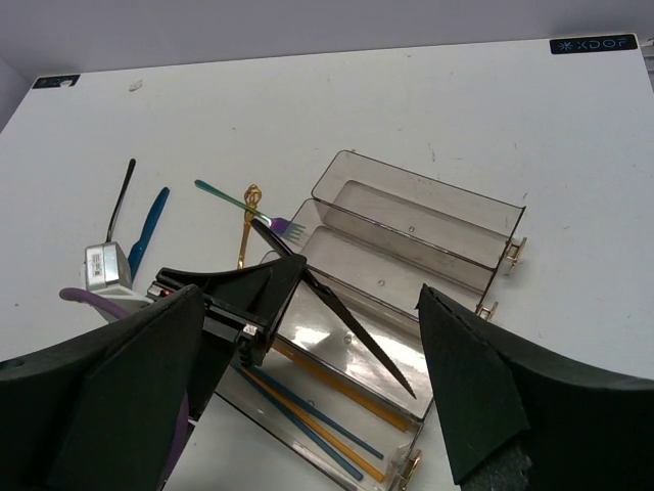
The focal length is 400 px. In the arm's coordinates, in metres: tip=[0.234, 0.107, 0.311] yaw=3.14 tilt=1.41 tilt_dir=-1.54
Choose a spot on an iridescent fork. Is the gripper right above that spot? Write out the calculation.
Iridescent fork: pixel (291, 230)
Spot straight below the gripper: (383, 411)
Error right in the picture ≈ -0.098 m
Error up in the picture ≈ 0.209 m
Picture right, in the arm's axes = (cos(yaw), sin(yaw)) = (cos(3.14), sin(3.14)) = (-1.000, 0.002)
Picture up, in the arm's axes = (-sin(yaw), cos(yaw)) = (-0.002, -1.000)
Move = error right · picture right + error up · picture up = -0.098 · (-1.000, 0.002) + 0.209 · (-0.002, -1.000) = (0.098, -0.209) m
New position = tip + move = (0.234, 0.107) + (0.098, -0.209) = (0.332, -0.102) m
Distance to move = √(0.098² + (-0.209)²) = 0.231 m
Lined up (within 0.02 m)? 0.231 ≥ 0.02, so no
